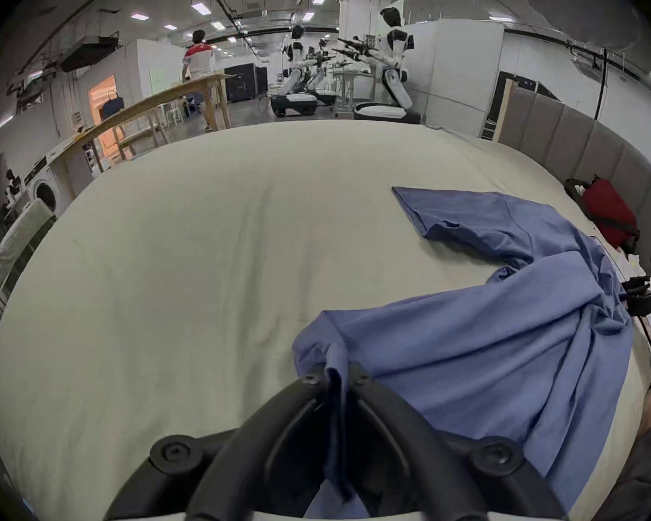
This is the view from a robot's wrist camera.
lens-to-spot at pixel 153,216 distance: 28 cm.
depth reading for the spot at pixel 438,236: 23 cm.
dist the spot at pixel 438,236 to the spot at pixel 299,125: 65 cm.
